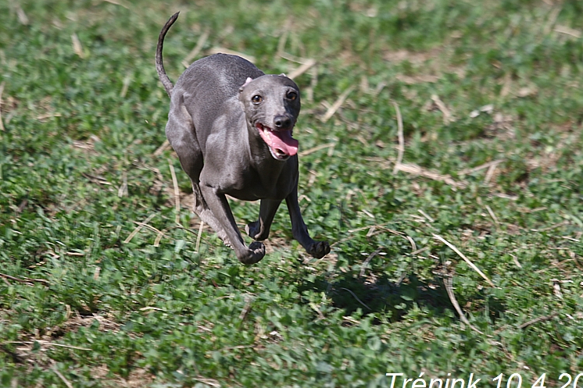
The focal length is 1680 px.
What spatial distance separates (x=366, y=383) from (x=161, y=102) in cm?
682

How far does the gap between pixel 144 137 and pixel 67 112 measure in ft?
2.90

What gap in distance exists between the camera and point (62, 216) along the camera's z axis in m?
12.3

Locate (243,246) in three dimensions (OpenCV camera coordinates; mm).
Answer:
(-286, 312, 10041)

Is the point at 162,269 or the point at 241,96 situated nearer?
the point at 241,96

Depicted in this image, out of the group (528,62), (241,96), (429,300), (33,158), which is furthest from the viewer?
(528,62)

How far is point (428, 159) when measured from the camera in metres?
14.9

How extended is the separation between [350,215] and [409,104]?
3.94 m

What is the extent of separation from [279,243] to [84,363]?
2.99m

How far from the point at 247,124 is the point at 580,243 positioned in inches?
147

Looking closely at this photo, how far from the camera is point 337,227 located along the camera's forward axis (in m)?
12.4

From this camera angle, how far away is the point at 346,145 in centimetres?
1502

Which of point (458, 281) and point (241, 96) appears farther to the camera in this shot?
point (458, 281)

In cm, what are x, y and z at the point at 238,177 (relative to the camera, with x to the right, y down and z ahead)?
(-31, -10, 990)

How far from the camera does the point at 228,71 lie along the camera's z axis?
35.6ft

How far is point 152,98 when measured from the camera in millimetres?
15697

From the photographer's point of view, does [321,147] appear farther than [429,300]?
Yes

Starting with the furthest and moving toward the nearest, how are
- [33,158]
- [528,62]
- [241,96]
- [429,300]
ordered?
[528,62] → [33,158] → [429,300] → [241,96]

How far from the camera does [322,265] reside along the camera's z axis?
38.4 feet

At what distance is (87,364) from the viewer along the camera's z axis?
9.69m

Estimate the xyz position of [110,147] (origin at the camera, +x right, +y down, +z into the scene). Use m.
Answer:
(-1.53, -0.40, 14.27)

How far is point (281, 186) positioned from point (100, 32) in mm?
8683

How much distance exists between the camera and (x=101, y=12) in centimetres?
1955
